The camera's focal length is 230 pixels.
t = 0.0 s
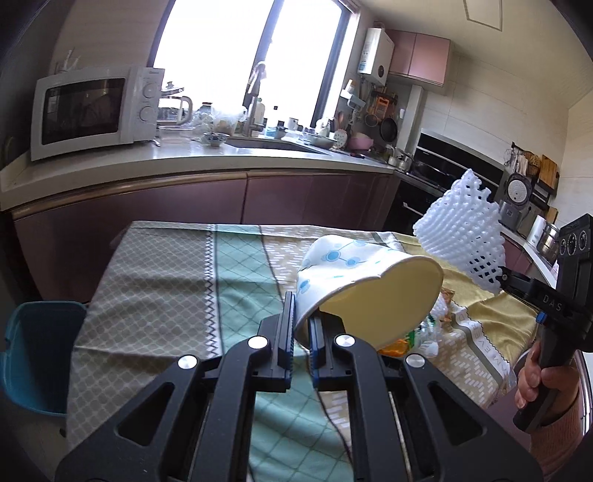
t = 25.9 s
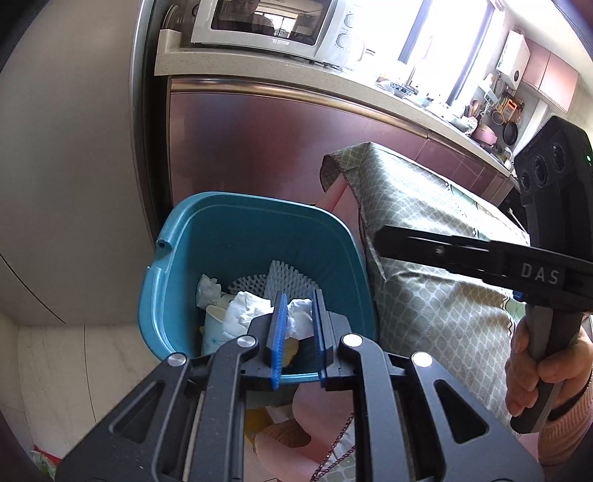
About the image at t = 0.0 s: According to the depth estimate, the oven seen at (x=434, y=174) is 157.8 centimeters from the camera.
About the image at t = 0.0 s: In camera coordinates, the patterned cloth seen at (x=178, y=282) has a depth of 26.2 centimeters.
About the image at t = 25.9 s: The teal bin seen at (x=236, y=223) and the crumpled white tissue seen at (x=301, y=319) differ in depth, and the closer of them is the crumpled white tissue.
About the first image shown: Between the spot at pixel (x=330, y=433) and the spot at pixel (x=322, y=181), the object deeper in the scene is the spot at pixel (x=322, y=181).
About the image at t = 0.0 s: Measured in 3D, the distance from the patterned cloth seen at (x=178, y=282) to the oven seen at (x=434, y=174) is 190.8 centimeters.
